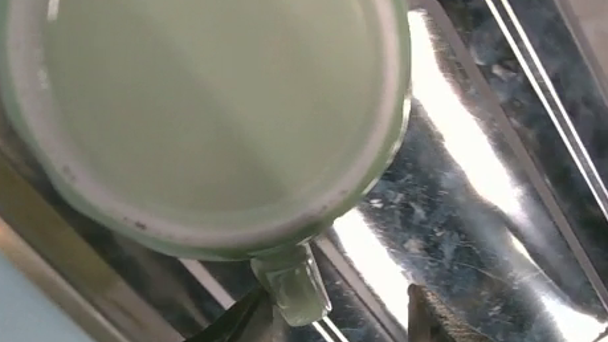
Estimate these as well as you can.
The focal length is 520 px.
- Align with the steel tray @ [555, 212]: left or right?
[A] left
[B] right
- B
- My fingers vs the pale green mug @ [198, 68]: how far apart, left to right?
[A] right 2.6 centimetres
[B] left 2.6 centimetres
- B
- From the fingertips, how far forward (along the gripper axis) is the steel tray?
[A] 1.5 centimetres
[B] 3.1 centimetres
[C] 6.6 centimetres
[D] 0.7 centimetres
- C
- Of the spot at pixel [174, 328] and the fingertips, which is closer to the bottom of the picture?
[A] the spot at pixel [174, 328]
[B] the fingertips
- A
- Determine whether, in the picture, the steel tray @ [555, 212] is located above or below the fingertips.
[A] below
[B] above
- B
